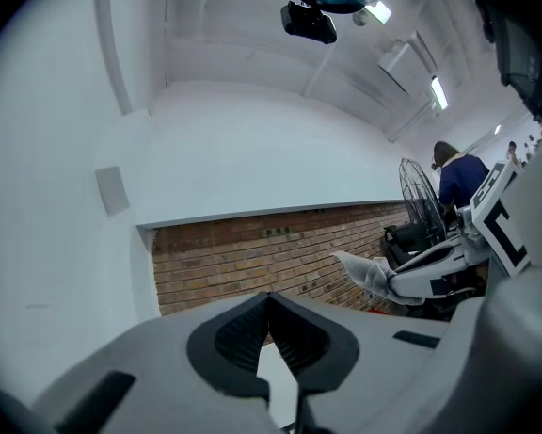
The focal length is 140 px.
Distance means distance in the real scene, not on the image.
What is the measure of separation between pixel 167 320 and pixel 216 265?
77.8cm

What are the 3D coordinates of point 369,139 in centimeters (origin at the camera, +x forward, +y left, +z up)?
(181.1, -151.9, 120.8)

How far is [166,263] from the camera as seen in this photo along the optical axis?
0.67m

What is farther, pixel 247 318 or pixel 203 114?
pixel 203 114

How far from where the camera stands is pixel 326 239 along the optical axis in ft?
3.44

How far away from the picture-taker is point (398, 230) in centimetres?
112.7

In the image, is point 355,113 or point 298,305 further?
point 355,113

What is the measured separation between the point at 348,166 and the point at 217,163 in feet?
3.88

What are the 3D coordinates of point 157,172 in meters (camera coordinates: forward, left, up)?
(0.673, 0.653, 0.264)

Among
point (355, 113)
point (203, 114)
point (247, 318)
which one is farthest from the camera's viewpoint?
point (355, 113)

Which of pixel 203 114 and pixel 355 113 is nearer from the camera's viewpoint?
pixel 203 114

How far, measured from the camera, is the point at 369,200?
119.6 cm

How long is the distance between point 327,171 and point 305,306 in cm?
120.2

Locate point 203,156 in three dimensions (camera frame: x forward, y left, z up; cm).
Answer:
(79.9, 41.5, 37.9)

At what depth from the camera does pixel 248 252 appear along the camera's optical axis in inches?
33.11

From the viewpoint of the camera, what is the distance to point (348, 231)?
3.800 ft

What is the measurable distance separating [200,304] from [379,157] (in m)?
2.58

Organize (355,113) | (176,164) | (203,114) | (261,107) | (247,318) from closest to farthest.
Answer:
(247,318), (176,164), (203,114), (261,107), (355,113)

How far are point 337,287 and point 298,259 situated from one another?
1.260 ft

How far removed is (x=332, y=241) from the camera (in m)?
1.06

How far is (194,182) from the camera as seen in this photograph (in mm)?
727

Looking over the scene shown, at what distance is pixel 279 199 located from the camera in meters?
0.86

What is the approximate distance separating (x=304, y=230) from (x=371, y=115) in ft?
9.06
